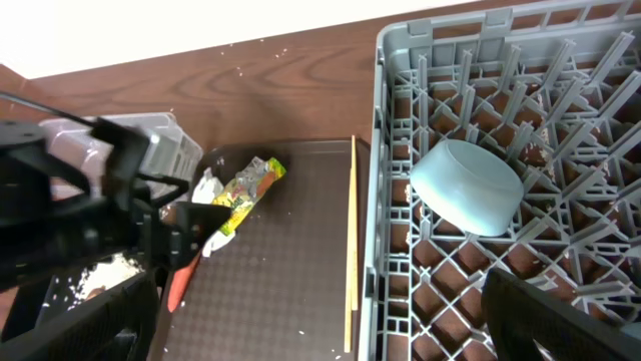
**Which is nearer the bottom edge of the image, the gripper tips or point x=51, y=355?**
Point x=51, y=355

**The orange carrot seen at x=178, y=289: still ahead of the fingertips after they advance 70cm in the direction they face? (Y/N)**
N

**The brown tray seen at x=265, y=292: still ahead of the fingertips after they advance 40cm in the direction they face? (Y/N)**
N

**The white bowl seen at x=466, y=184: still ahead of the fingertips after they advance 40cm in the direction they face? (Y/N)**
N

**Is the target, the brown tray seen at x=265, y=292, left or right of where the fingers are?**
Left

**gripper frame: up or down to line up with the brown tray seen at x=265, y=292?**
Down

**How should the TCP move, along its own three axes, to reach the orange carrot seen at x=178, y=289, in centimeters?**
20.3cm left, then 27.0cm down, then 28.8cm forward

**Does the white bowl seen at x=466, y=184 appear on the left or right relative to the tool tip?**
Right

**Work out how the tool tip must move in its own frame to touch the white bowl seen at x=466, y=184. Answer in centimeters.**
14.0cm right, then 6.1cm down, then 20.7cm forward

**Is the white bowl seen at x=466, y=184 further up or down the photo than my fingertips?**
Up

